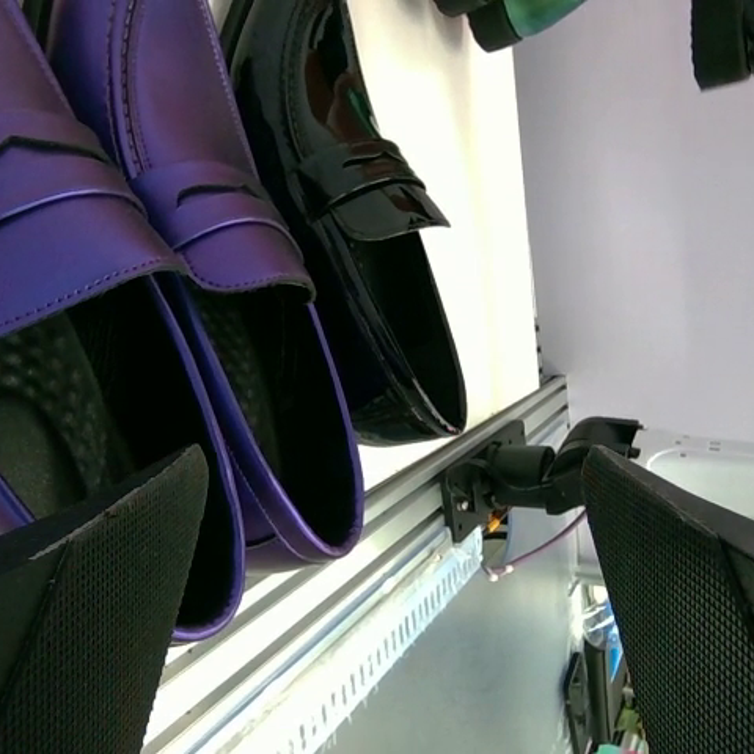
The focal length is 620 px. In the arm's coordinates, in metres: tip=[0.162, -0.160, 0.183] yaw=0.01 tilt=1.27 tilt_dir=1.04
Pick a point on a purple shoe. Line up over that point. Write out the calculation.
Purple shoe: at (139, 66)
Going straight down, the gripper lands at: (63, 447)
Gap right in the image ≈ 0.010 m
Gap up in the image ≈ 0.142 m
Image right, in the arm's axes = (cos(yaw), sin(yaw)) = (cos(0.01), sin(0.01)) = (1.000, 0.010)
Image up, in the arm's axes = (-sin(yaw), cos(yaw)) = (-0.010, 1.000)
Move = gap right × image right + gap up × image up = 0.010 × (1.000, 0.010) + 0.142 × (-0.010, 1.000) = (0.009, 0.142) m
New position = tip + move = (0.162, -0.160) + (0.009, 0.142) = (0.171, -0.018) m
Distance to move = √(0.009² + 0.142²) = 0.142 m
Already lined up (within 0.02 m)? 0.142 ≥ 0.02, so no
